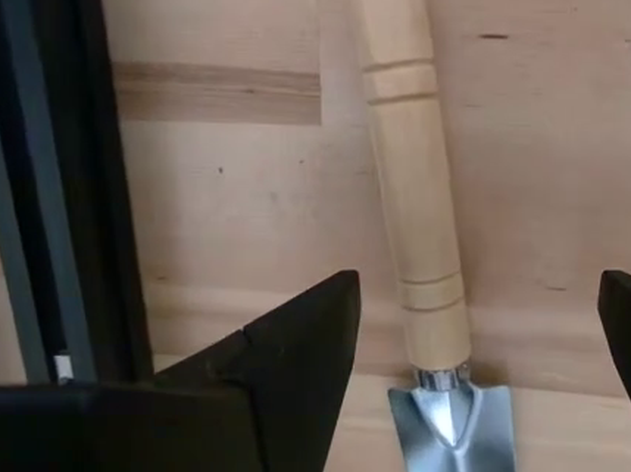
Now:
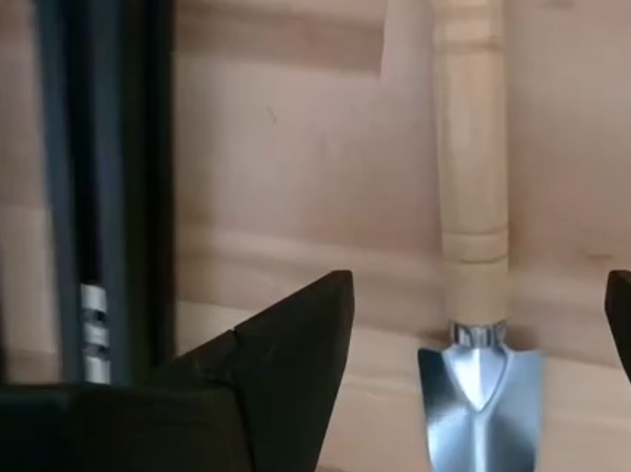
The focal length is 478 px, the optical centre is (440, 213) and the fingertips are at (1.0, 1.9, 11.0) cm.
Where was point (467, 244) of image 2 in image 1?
[423, 291]
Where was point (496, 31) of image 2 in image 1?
[427, 79]
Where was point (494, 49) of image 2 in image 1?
[428, 96]
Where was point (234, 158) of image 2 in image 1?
[190, 217]
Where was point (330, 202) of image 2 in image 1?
[287, 253]
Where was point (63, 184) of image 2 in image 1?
[16, 243]
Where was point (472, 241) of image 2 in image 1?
[427, 289]
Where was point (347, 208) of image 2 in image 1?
[304, 257]
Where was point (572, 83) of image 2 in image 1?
[515, 118]
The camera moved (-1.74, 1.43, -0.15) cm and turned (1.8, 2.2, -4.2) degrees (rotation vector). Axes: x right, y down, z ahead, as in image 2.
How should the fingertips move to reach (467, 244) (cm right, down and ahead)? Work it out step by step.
Same point in image 1: (423, 291)
Lens distortion: small
With the camera's turn undone = (423, 291) rotated by (-1.8, -2.2, 4.2) degrees = (398, 305)
Shift in x = 398 - 467 = -69 px
Pixels from centre = 398 - 440 = -42 px
Depth = (focal length × move right - pixels from centre × move ahead) / shift = (478 × (-1.74) - (-42) × (-0.15)) / (-69) = (-831.72 - 6.3) / (-69) = -838.02 / (-69) = 12.1 cm
Right of the camera = (x - centre x) × depth / focal length = (467 - 440) × 12.1 / 478 = 0.7 cm
Down from the camera = (y - centre y) × depth / focal length = (244 - 213) × 12.1 / 478 = 0.8 cm
Offset = (right, down, depth) - fingertips = (0.7, 0.8, 12.1) - (1.0, 1.9, 11.0) = (-0.3, -1.1, 1.1) cm
Is that point where the fingertips would close? maybe
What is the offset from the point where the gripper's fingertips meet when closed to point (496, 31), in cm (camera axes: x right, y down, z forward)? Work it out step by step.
Same point in image 1: (427, 79)
Lens distortion: small
With the camera's turn undone = (427, 79) rotated by (-1.8, -2.2, 4.2) degrees = (418, 94)
Shift in x = 418 - 496 = -78 px
Pixels from centre = 418 - 440 = -22 px
Depth = (focal length × move right - pixels from centre × move ahead) / shift = (478 × (-1.74) - (-22) × (-0.15)) / (-78) = (-831.72 - 3.3) / (-78) = -835.02 / (-78) = 10.7 cm
Right of the camera = (x - centre x) × depth / focal length = (496 - 440) × 10.7 / 478 = 1.3 cm
Down from the camera = (y - centre y) × depth / focal length = (31 - 213) × 10.7 / 478 = -4.1 cm
Offset = (right, down, depth) - fingertips = (1.3, -4.1, 10.7) - (1.0, 1.9, 11.0) = (0.3, -6.0, -0.3) cm
Is that point where the fingertips would close? no
